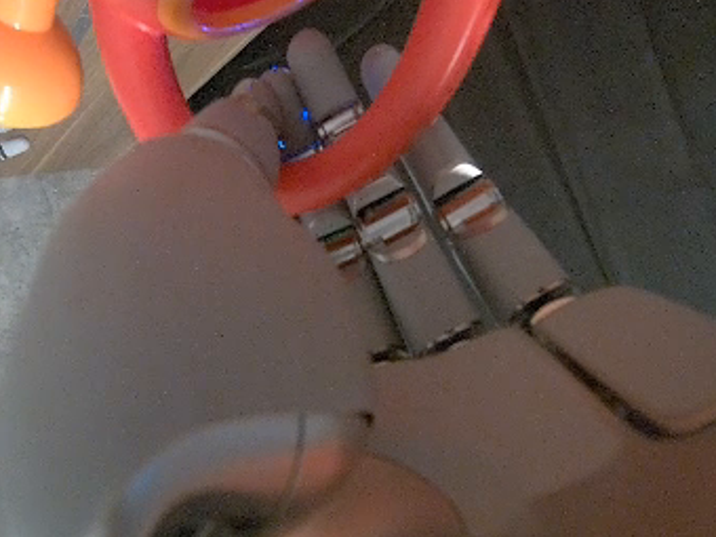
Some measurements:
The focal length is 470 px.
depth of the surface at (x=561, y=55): 0.485 m
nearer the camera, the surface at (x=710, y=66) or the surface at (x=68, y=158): The surface at (x=710, y=66)
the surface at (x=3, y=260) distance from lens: 0.811 m
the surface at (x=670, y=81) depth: 0.444 m
